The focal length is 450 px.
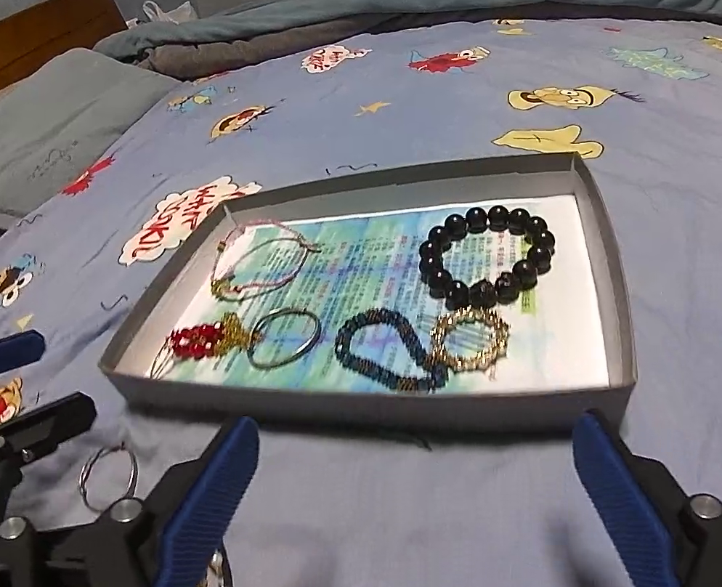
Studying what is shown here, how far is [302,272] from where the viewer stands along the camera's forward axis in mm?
313

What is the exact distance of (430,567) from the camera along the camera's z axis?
0.464 ft

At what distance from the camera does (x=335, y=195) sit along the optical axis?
34.3 centimetres

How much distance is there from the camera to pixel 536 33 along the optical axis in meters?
0.710

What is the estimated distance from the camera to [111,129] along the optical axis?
33.50 inches

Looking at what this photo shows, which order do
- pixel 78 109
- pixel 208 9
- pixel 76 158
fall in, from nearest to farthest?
pixel 76 158, pixel 78 109, pixel 208 9

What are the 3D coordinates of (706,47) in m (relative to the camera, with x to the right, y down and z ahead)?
(0.591, -0.445, 0.520)

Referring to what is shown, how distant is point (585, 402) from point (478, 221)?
0.535 feet

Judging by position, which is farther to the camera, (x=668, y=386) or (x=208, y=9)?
(x=208, y=9)

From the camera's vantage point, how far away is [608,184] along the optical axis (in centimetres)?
29.0

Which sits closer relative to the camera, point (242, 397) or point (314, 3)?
point (242, 397)

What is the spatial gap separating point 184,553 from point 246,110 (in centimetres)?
75.1

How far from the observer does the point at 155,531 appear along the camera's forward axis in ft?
0.225

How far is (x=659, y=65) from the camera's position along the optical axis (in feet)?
1.554

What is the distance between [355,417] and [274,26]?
44.58 inches

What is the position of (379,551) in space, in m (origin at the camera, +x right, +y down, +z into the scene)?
(0.005, 0.100, 0.153)

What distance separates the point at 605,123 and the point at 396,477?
381mm

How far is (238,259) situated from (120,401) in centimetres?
14.6

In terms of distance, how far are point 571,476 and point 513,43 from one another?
29.96 inches

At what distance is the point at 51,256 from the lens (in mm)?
494

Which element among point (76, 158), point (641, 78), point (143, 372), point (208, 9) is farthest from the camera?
point (208, 9)

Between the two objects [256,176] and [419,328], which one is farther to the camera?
[256,176]

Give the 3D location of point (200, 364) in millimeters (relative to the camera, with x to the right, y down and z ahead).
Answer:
(-104, 44, 271)
